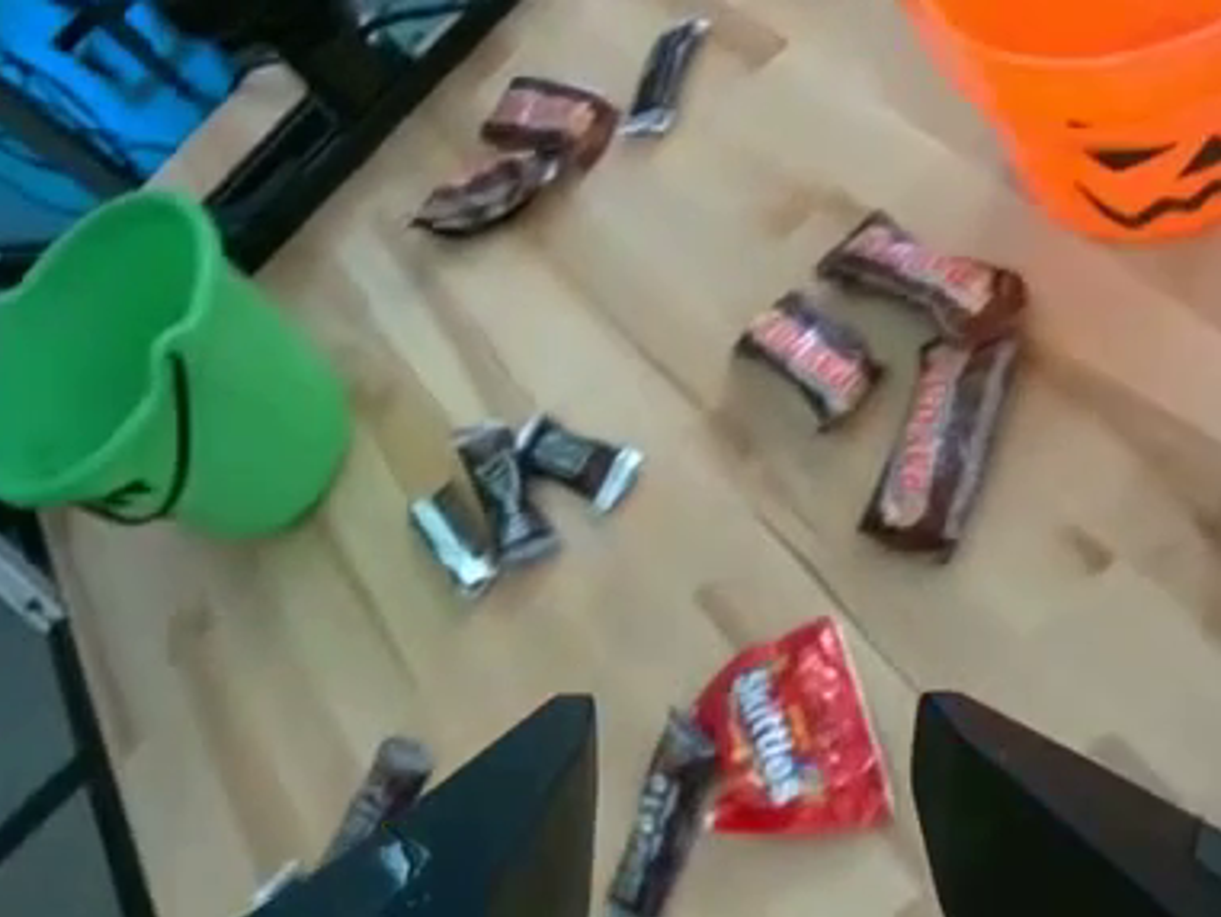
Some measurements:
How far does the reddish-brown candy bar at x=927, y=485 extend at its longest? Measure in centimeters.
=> I'd guess 8.3 centimeters.
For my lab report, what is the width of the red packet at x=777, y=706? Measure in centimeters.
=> Best guess: 5.8 centimeters.
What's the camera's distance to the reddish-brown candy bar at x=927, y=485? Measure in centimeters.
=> Estimated at 40.3 centimeters.
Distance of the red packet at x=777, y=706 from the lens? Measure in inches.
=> 15.9 inches from the camera.
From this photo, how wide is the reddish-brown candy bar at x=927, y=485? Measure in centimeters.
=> I'd put it at 3.3 centimeters.
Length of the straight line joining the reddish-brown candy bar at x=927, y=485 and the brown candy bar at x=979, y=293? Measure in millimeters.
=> They're about 82 millimeters apart.
